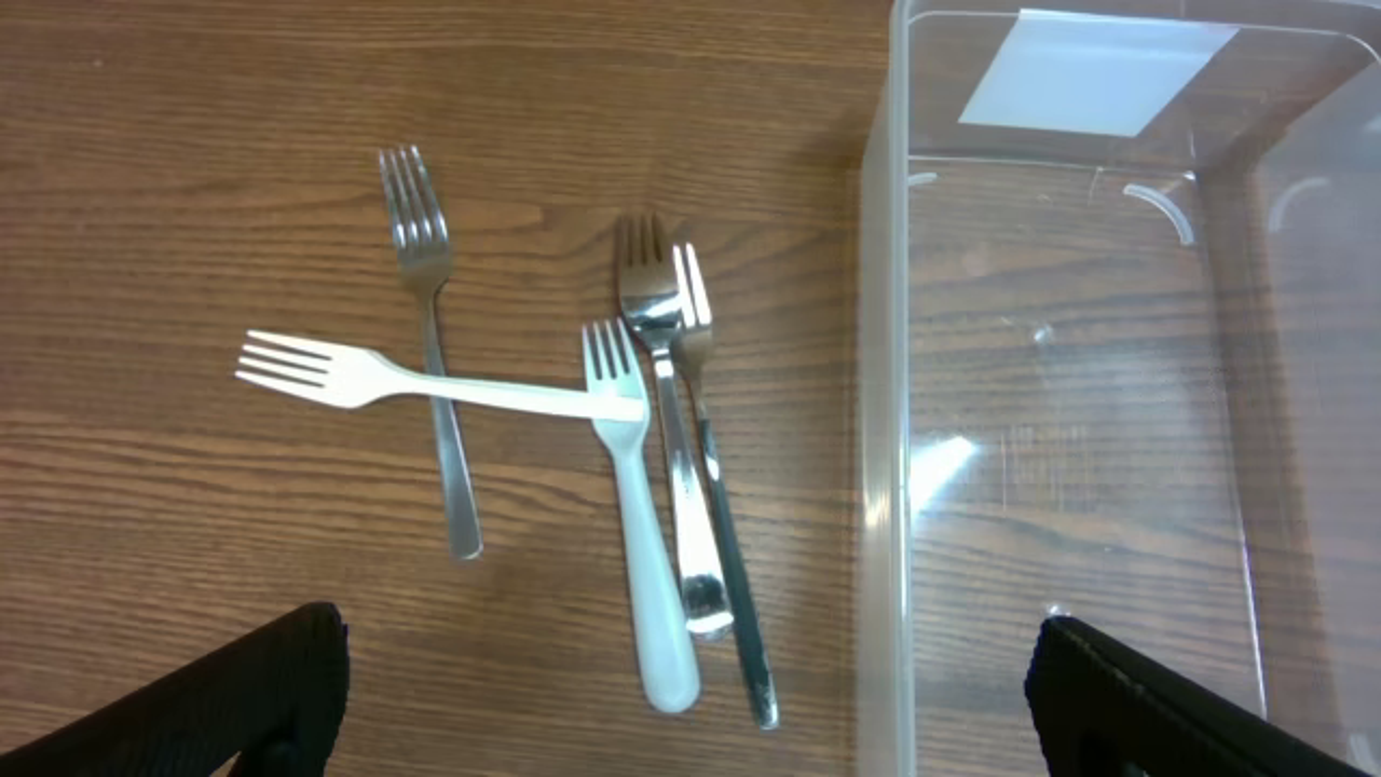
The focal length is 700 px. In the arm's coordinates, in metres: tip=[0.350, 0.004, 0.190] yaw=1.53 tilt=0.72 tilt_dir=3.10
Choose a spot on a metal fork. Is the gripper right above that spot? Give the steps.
Metal fork: at (650, 294)
Going straight down, the gripper lands at: (685, 598)
Gap right in the image ≈ -0.017 m
Gap up in the image ≈ 0.127 m
Image right, in the arm's axes = (cos(yaw), sin(yaw)) = (cos(1.53), sin(1.53)) = (0.041, 0.999)
Image up, in the arm's axes = (-sin(yaw), cos(yaw)) = (-0.999, 0.041)
Move = gap right × image right + gap up × image up = -0.017 × (0.041, 0.999) + 0.127 × (-0.999, 0.041) = (-0.128, -0.012) m
Target = tip + move = (0.350, 0.004) + (-0.128, -0.012) = (0.222, -0.008) m
Length of the move = √((-0.128)² + (-0.012)²) = 0.129 m
Lined up (within 0.02 m)? 0.129 ≥ 0.02, so no
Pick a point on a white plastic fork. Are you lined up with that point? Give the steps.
White plastic fork: at (342, 376)
Going straight down, the gripper lands at: (685, 598)
Gap right in the image ≈ -0.152 m
Gap up in the image ≈ 0.090 m
Image right, in the arm's axes = (cos(yaw), sin(yaw)) = (cos(1.53), sin(1.53)) = (0.041, 0.999)
Image up, in the arm's axes = (-sin(yaw), cos(yaw)) = (-0.999, 0.041)
Move = gap right × image right + gap up × image up = -0.152 × (0.041, 0.999) + 0.090 × (-0.999, 0.041) = (-0.096, -0.148) m
Target = tip + move = (0.350, 0.004) + (-0.096, -0.148) = (0.254, -0.144) m
Length of the move = √((-0.096)² + (-0.148)²) = 0.176 m
Lined up (within 0.02 m)? 0.176 ≥ 0.02, so no
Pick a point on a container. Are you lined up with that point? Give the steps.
Container: at (1118, 225)
Going straight down, the gripper lands at: (685, 598)
Gap right in the image ≈ 0.201 m
Gap up in the image ≈ 0.169 m
Image right, in the arm's axes = (cos(yaw), sin(yaw)) = (cos(1.53), sin(1.53)) = (0.041, 0.999)
Image up, in the arm's axes = (-sin(yaw), cos(yaw)) = (-0.999, 0.041)
Move = gap right × image right + gap up × image up = 0.201 × (0.041, 0.999) + 0.169 × (-0.999, 0.041) = (-0.161, 0.208) m
Target = tip + move = (0.350, 0.004) + (-0.161, 0.208) = (0.189, 0.212) m
Length of the move = √((-0.161)² + 0.208²) = 0.263 m
Lined up (within 0.02 m)? 0.263 ≥ 0.02, so no
